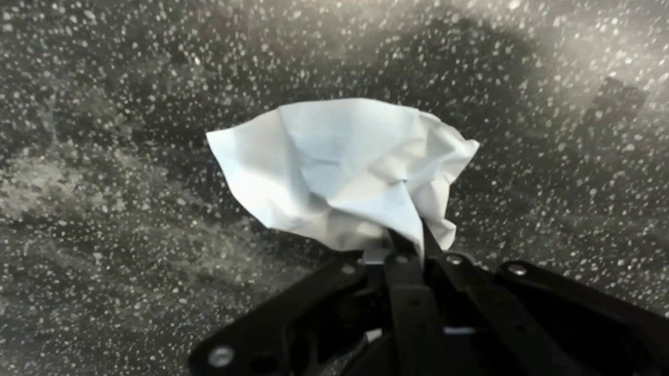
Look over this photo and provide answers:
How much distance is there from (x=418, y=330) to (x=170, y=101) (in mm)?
141

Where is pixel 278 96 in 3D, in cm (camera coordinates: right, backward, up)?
(-2.5, -16.3, 4.0)

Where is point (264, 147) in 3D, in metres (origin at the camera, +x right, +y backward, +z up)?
(-0.029, -0.156, 0.018)

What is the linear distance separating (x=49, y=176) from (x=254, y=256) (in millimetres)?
104

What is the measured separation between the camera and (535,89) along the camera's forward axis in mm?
155

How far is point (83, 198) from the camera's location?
18.5cm

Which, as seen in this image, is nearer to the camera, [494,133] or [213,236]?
[494,133]

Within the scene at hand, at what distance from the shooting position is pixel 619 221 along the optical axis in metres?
0.171

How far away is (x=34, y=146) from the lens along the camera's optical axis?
178 mm

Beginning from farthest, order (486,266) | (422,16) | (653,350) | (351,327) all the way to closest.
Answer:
(486,266) → (422,16) → (351,327) → (653,350)

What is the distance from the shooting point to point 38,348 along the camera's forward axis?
219 mm

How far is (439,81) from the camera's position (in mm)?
157

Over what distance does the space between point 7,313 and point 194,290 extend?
0.111 m

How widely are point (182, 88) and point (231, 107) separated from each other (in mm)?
22

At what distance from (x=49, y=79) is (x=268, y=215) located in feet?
0.370

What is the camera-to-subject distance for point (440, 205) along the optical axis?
156mm

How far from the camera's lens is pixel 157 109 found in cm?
16.8

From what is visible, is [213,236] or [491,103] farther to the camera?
[213,236]

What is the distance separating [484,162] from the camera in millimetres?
166

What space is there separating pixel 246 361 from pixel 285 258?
0.109m

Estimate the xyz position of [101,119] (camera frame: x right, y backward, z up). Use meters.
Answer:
(-0.105, -0.172, 0.032)

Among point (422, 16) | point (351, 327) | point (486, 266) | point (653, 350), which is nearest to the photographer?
point (653, 350)

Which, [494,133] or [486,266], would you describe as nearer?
[494,133]
